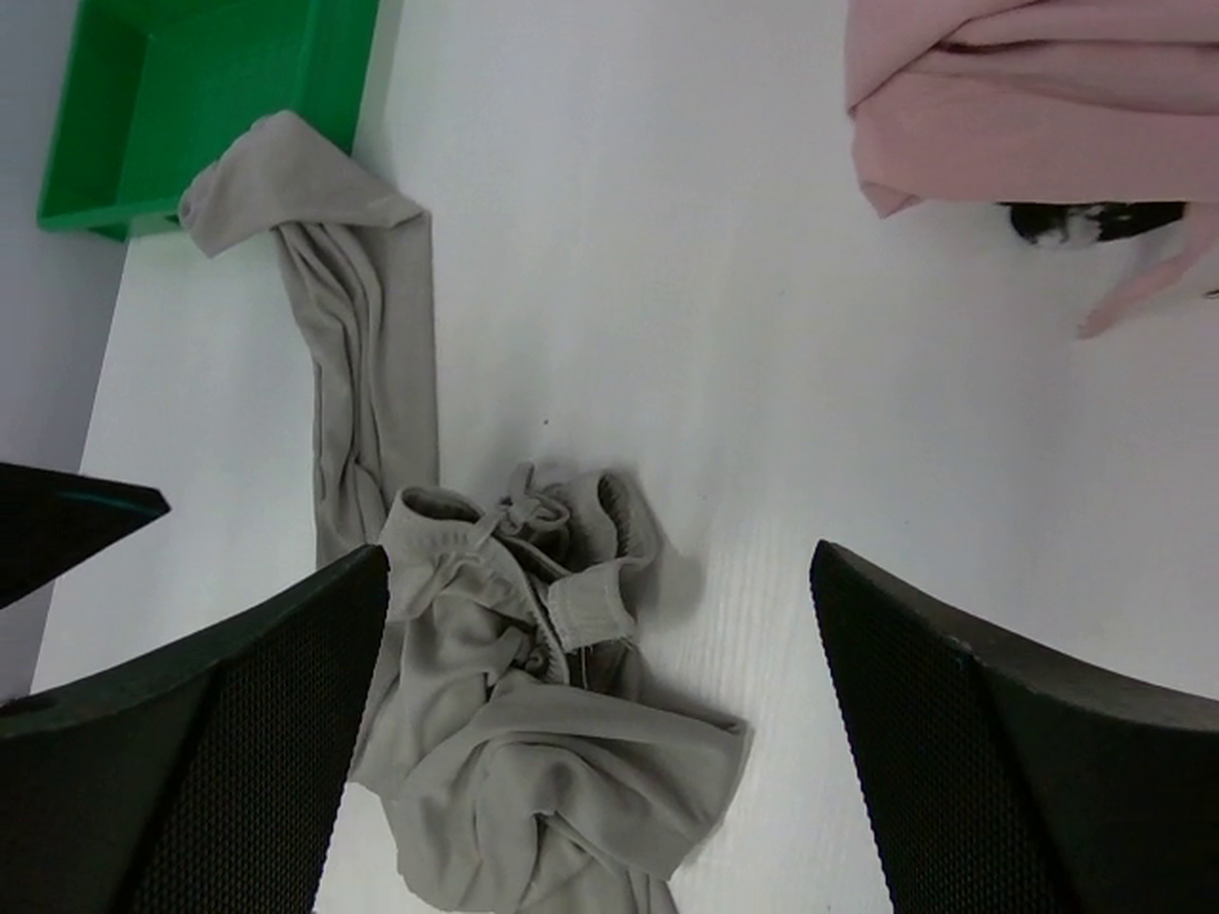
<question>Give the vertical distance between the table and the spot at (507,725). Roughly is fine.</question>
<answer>7 centimeters.</answer>
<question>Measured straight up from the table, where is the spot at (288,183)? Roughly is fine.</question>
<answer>7 centimeters.</answer>
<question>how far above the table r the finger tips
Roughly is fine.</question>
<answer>24 centimeters.</answer>
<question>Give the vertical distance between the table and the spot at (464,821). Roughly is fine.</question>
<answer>5 centimeters.</answer>
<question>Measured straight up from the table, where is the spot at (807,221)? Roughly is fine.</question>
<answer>0 centimeters.</answer>
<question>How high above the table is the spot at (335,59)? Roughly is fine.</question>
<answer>4 centimeters.</answer>
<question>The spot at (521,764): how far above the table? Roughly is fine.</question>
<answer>8 centimeters.</answer>
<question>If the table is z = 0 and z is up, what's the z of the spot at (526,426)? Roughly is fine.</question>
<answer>0 centimeters.</answer>
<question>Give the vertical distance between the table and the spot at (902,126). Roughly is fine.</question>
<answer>13 centimeters.</answer>
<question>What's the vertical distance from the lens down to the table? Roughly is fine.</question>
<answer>37 centimeters.</answer>
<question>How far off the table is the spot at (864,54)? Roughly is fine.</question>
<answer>14 centimeters.</answer>
